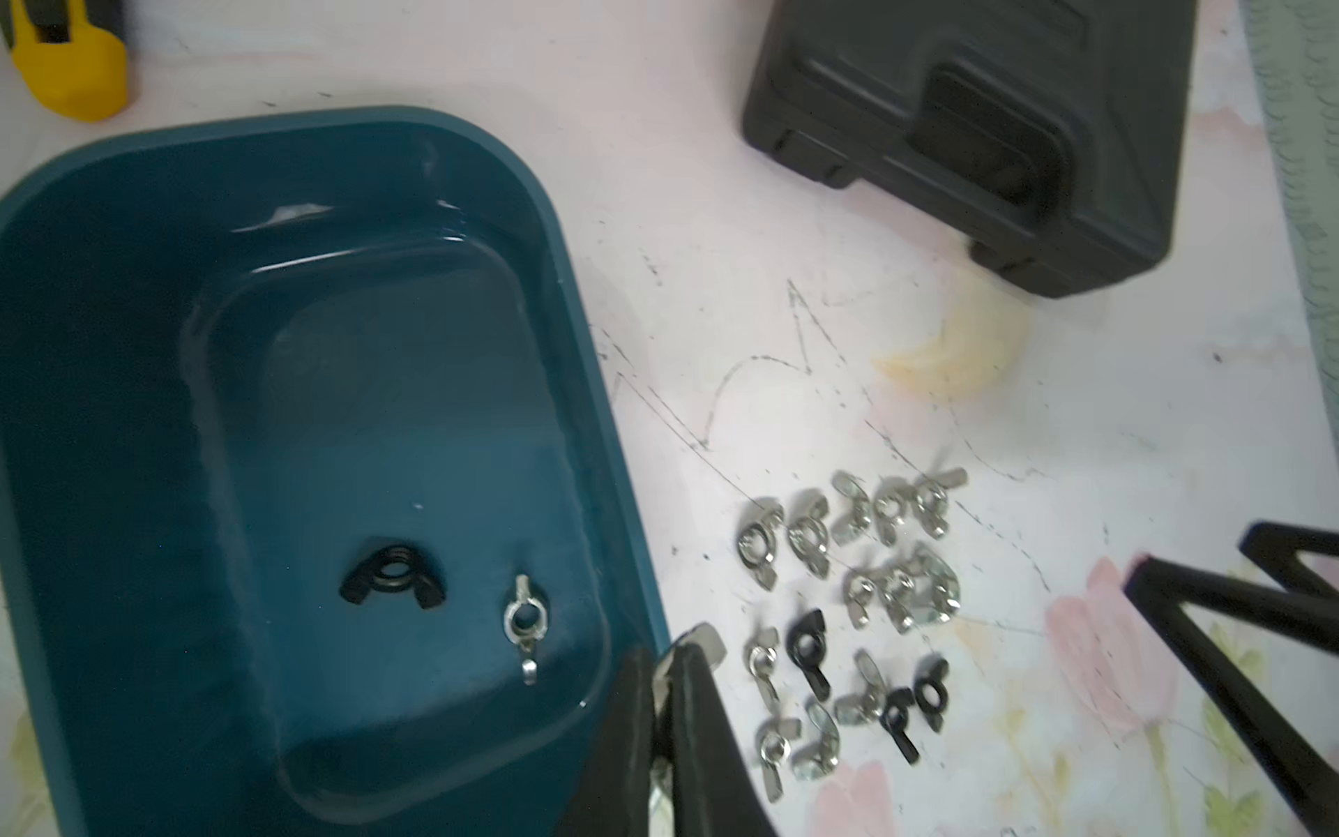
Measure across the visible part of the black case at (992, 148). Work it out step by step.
Physical size ~ 22.6 cm
Edges: (757, 148), (1180, 148)
Size in pixels = 1180 - 757 = 423 px
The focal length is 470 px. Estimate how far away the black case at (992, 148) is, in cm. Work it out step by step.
Distance from the camera = focal length * physical size / size in pixels = 470 * 22.6 / 423 = 25.1 cm
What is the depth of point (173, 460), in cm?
17.5
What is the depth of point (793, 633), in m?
0.239
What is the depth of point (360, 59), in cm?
22.2
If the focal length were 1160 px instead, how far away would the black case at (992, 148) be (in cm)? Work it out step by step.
Distance from the camera = focal length * physical size / size in pixels = 1160 * 22.6 / 423 = 62.0 cm
